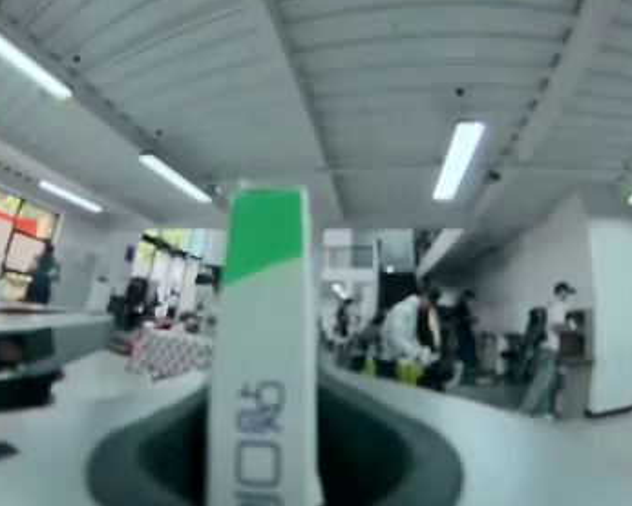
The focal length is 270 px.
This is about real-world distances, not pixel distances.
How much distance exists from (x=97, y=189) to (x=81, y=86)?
8.807ft

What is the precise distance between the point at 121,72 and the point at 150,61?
35.2 centimetres

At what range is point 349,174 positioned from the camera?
339.0 cm

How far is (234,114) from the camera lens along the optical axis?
2.381 metres

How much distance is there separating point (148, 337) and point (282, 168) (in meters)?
2.600

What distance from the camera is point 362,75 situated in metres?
1.909

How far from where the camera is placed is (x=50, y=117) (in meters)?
2.062

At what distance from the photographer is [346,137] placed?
105.72 inches

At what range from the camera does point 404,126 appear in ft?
8.064

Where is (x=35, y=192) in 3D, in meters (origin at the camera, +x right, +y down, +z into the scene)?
(-5.757, -1.192, 3.848)

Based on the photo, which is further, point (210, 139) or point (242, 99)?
point (210, 139)

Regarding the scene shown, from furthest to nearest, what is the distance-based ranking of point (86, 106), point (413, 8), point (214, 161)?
point (214, 161) > point (86, 106) > point (413, 8)

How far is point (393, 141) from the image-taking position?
268.5cm

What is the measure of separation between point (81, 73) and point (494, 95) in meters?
3.659

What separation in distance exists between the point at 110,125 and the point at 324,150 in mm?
2281

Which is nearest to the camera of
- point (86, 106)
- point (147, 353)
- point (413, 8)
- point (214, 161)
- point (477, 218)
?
point (413, 8)

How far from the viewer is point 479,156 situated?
9.053ft

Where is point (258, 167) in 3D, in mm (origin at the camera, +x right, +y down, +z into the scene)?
(-723, -1102, 3329)

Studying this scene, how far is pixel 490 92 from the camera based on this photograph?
6.218 feet

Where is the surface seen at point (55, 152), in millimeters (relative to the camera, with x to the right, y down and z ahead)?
(-3701, -1424, 2728)

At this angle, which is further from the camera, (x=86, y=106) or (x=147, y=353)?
(x=147, y=353)

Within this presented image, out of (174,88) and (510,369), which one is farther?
(510,369)

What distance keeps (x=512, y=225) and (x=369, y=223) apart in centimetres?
235.4
